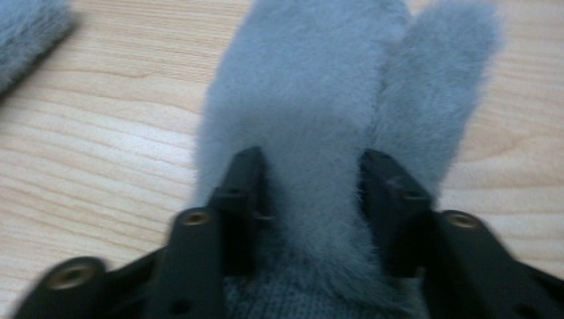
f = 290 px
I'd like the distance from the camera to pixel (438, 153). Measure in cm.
The camera is 9.9 centimetres from pixel (438, 153).
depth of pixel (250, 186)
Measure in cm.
I'd estimate 7.6 centimetres.
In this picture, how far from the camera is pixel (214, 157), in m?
I'd estimate 0.111 metres.
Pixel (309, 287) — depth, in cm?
Approximately 8.1 centimetres.
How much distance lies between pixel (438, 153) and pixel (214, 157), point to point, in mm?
Around 80 millimetres, point to point.
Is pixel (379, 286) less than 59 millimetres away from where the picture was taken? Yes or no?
No
